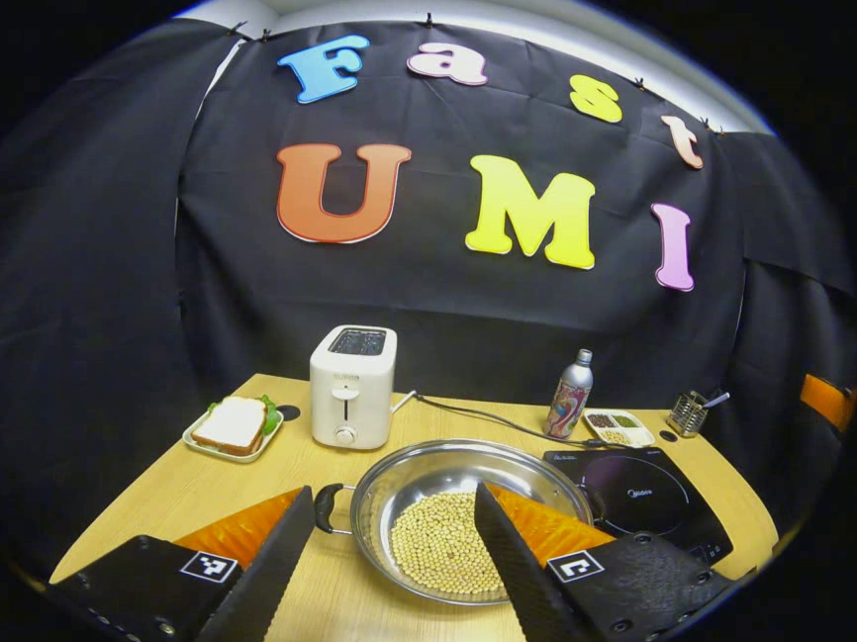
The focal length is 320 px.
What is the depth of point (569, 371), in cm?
49.7
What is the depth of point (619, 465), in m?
0.37
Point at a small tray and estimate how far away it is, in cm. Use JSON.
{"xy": [241, 459], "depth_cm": 38.2}
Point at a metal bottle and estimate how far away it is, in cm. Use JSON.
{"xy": [570, 395], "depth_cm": 49.0}
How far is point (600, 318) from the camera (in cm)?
69.5
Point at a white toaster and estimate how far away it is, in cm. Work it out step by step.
Pixel: (352, 385)
Edges: (309, 383), (392, 390)
Size in pixels = sqrt((392 - 309)^2 + (390 - 383)^2) = 83 px
Real size: about 11.5 cm
Distance from the camera = focal length * real size / size in pixels = 320 * 11.5 / 83 = 44.3 cm
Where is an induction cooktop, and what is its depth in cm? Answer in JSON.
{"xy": [641, 496], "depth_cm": 30.0}
